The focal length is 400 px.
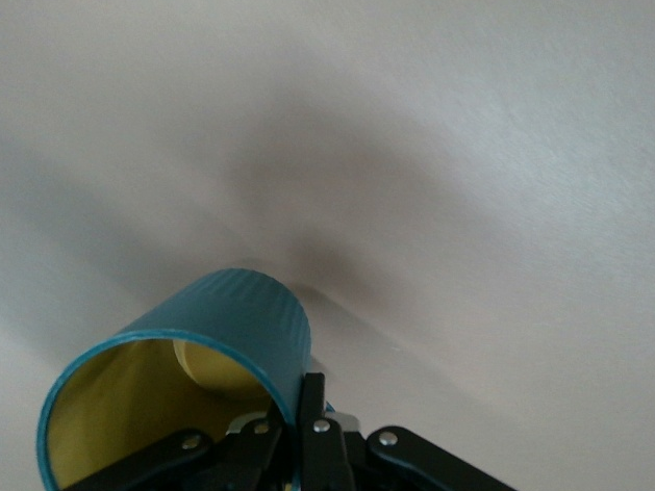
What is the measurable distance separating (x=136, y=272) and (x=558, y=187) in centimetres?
23.6

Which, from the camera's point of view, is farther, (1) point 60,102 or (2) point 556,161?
(1) point 60,102

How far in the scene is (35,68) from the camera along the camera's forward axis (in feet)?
0.75

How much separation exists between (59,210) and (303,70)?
0.17 m

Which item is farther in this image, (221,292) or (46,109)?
(46,109)

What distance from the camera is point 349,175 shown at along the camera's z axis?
205mm

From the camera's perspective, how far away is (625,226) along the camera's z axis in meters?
0.18

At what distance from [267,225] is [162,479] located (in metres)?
0.14

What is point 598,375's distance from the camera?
0.664ft

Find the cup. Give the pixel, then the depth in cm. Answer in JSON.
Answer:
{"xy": [216, 330], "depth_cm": 12.5}

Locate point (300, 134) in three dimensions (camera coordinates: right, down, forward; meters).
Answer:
(-0.014, -0.056, 0.205)

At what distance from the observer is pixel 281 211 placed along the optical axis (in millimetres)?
217

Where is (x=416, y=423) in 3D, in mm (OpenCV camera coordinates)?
(51, 103, 231)

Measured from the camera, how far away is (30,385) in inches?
11.40

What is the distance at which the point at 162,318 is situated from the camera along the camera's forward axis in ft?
0.42

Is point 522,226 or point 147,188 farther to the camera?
point 147,188

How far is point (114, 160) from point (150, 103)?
0.04m

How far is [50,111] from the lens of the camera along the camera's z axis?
23.2 centimetres
